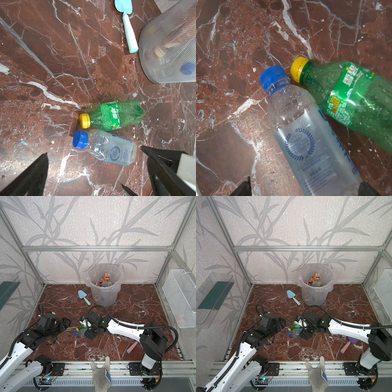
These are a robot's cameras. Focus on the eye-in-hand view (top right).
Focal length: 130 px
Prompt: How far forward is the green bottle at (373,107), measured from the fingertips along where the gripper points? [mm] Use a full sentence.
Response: The forward distance from the fingertips along the approach axis to the green bottle at (373,107) is 45 mm.

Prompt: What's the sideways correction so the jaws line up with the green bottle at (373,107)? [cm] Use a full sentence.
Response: I need to move sideways to line up with the green bottle at (373,107), and the move is 6.5 cm right.

